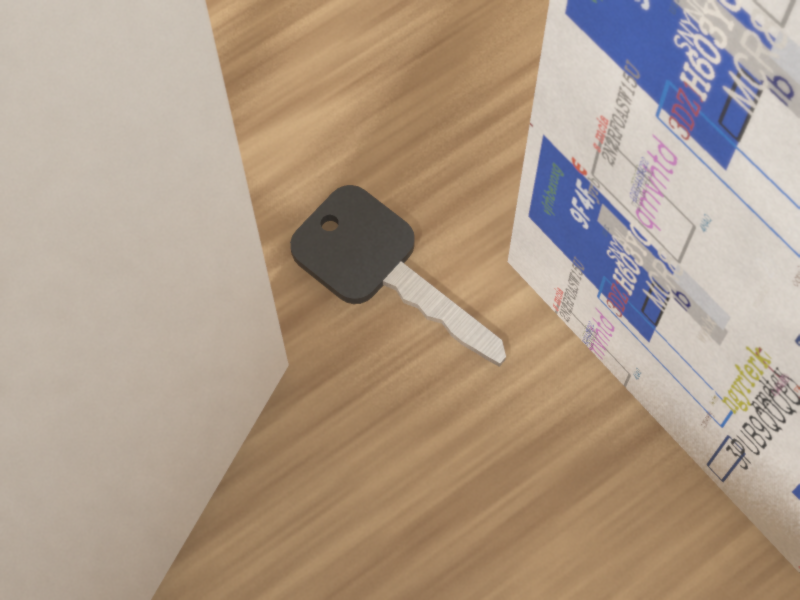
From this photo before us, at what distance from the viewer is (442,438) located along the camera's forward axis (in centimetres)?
30.6

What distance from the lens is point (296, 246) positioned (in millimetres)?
319

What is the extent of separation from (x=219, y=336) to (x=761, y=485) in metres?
0.109

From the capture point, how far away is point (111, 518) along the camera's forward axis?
0.243 m

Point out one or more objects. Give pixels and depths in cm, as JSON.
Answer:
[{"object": "key", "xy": [378, 263], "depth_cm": 31.8}]

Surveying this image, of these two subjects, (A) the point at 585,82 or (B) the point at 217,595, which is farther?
(B) the point at 217,595

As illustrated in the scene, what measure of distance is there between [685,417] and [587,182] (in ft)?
0.199

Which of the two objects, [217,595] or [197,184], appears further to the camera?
[217,595]

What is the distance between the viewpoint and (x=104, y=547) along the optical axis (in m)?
0.246

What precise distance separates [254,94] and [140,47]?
168 mm

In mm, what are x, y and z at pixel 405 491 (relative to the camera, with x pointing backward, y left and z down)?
(-302, -1, 40)

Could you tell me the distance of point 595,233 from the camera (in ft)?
0.884

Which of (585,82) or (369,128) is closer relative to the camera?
(585,82)

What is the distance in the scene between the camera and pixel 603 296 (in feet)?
0.940

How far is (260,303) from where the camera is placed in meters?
0.267

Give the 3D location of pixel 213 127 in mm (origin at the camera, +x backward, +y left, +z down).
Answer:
(-204, 26, -24)

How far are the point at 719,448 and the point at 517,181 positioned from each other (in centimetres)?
7.8

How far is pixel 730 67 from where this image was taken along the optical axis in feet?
0.640
